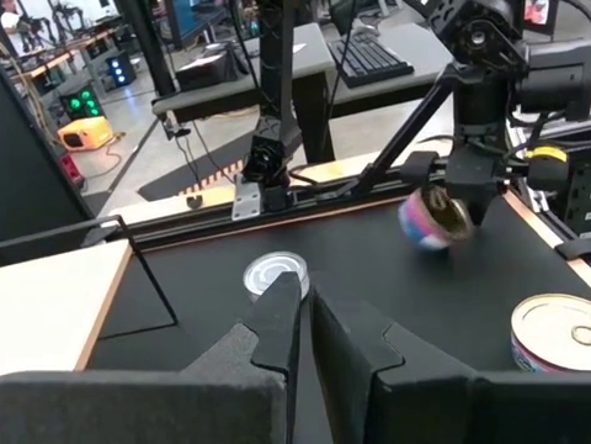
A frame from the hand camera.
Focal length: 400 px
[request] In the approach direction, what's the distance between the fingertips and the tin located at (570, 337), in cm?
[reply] Still 21.1 centimetres.
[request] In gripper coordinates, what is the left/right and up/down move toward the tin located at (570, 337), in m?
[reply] The gripper should go 0.269 metres to the right and 0.163 metres down.
